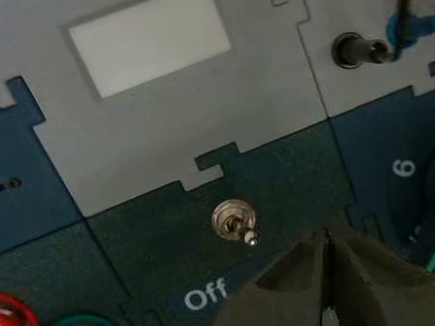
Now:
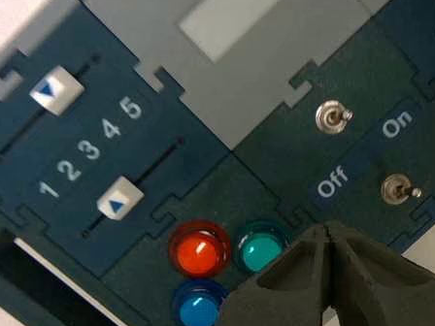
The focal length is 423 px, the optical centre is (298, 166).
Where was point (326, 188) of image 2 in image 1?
[196, 299]
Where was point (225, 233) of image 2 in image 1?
[36, 319]
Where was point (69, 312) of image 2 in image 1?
out of view
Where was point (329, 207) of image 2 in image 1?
[191, 321]
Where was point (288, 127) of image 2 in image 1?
[174, 213]
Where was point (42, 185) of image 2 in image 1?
out of view
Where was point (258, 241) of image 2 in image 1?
out of view
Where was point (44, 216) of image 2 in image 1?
out of view
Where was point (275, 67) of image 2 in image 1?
[184, 134]
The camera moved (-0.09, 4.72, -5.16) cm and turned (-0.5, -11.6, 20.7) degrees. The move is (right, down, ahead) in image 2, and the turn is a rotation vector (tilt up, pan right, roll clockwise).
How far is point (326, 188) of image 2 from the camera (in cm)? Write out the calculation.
Same point in image 1: (196, 299)
Lens distortion: small
With the camera's turn undone = (196, 299) rotated by (0.5, 11.6, -20.7) degrees = (333, 305)
Disparity in y = 305 - 188 = 117 px
Pixels from centre = 305 - 166 = 139 px
Depth = (focal length * move down - pixels from centre * move ahead) / disparity = (423 * 4.72 - 139 * (-5.16)) / 117 = (1996.56 - (-717.24)) / 117 = 2713.8 / 117 = 23.2 cm
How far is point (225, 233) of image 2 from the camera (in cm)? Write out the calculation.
Same point in image 1: (36, 319)
Lens distortion: small
With the camera's turn undone = (36, 319) rotated by (0.5, 11.6, -20.7) degrees = (203, 364)
Disparity in y = 364 - 233 = 131 px
Pixels from centre = 364 - 166 = 198 px
Depth = (focal length * move down - pixels from centre * move ahead) / disparity = (423 * 4.72 - 198 * (-5.16)) / 131 = (1996.56 - (-1021.68)) / 131 = 3018.24 / 131 = 23.0 cm
